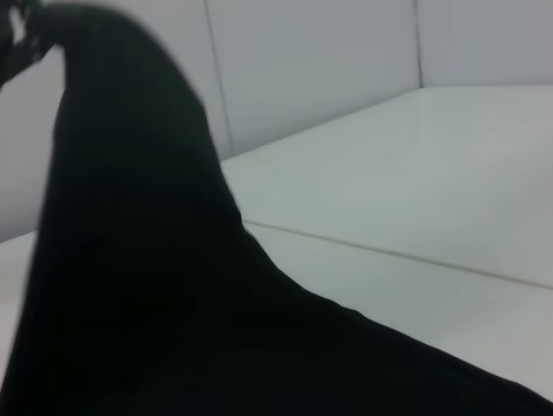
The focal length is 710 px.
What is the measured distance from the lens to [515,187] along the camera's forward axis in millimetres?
672

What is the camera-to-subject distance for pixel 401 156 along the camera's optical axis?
85.1cm

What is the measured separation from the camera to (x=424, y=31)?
1.184 m

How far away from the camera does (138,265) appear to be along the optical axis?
0.513m

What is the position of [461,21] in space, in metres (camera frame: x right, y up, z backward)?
(0.292, 0.294, -1.129)

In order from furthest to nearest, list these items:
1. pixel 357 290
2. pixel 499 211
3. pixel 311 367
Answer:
pixel 499 211, pixel 357 290, pixel 311 367

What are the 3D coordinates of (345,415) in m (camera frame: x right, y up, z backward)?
(0.036, -0.107, -0.370)

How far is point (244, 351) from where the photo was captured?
44.9 centimetres

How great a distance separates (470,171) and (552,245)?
22.3cm

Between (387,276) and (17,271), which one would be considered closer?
(387,276)

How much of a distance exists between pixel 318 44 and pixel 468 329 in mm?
717

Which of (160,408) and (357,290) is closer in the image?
(160,408)

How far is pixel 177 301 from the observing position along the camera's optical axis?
51.9 cm

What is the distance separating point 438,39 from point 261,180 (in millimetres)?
491

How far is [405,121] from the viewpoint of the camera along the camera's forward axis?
3.380ft

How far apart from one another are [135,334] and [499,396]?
9.59 inches

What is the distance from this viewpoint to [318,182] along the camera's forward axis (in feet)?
2.639

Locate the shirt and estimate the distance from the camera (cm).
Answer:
(187, 367), 44.3 cm
